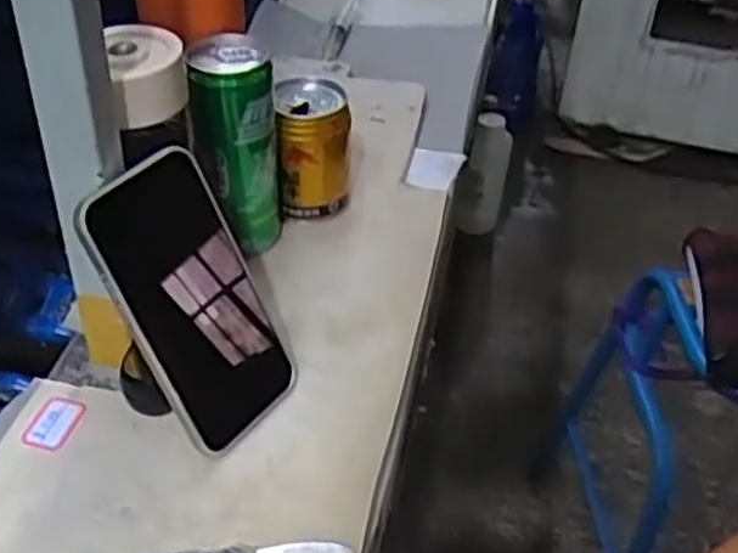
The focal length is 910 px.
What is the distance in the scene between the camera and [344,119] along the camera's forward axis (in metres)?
0.641

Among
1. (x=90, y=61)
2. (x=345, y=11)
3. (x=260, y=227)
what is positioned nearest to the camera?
(x=90, y=61)

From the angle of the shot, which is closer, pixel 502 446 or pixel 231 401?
pixel 231 401

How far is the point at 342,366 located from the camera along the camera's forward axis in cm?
56.3

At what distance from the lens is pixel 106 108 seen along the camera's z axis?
1.482 ft

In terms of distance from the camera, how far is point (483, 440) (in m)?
1.408

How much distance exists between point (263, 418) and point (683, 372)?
0.710 meters

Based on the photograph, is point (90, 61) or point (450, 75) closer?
point (90, 61)

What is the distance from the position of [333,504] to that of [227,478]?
0.202 ft

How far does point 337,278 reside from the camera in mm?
629

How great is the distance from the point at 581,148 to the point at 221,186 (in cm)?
156.5

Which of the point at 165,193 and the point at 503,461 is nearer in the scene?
the point at 165,193

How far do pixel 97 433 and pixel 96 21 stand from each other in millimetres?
233

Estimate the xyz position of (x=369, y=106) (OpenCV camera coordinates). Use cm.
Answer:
(0.0, -14.7, 78.3)

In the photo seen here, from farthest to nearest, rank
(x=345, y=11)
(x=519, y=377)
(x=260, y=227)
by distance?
(x=519, y=377) > (x=345, y=11) > (x=260, y=227)

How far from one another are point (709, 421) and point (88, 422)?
1.175m

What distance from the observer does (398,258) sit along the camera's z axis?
65.4cm

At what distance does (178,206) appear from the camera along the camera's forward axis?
490mm

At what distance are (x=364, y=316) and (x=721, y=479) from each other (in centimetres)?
103.9

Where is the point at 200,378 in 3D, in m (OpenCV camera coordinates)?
(-0.092, 0.056, 0.492)

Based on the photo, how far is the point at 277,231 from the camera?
2.121 ft

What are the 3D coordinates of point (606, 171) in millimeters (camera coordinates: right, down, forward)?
(514, -228, 2010)

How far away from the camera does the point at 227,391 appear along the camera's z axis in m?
0.505
